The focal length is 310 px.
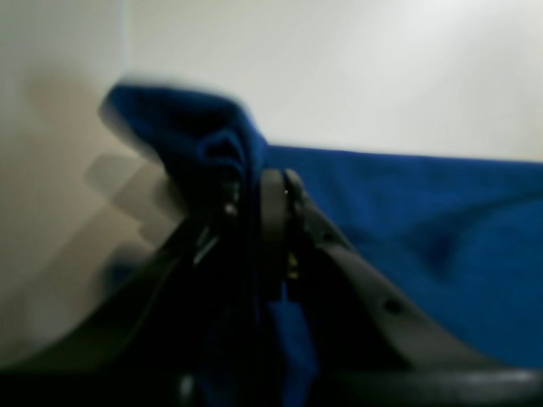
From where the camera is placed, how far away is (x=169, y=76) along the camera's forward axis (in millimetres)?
192

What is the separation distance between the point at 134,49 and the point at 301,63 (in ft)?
0.355

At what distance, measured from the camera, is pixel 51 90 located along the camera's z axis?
182mm

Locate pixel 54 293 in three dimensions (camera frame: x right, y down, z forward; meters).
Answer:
(-0.114, 0.047, 0.155)

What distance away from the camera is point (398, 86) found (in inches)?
8.25

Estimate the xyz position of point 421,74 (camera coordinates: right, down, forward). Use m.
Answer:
(0.102, -0.088, 0.214)

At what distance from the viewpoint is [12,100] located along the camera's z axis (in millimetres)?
178

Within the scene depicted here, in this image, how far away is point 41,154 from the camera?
0.172 m

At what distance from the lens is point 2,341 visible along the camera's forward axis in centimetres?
14.8

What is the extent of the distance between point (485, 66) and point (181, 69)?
208mm

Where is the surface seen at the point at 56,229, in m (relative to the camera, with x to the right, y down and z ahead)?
(-0.118, 0.014, 0.163)

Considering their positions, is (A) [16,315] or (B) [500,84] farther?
(B) [500,84]

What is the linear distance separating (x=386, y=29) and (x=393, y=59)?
0.081 feet

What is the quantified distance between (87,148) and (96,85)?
0.042m

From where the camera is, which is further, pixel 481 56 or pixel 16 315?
pixel 481 56

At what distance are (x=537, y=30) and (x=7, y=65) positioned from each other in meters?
0.365

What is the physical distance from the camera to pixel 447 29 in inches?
8.83

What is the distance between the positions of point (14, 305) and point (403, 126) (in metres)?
0.245

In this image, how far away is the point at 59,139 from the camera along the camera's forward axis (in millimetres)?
176

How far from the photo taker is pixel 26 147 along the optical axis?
172 mm
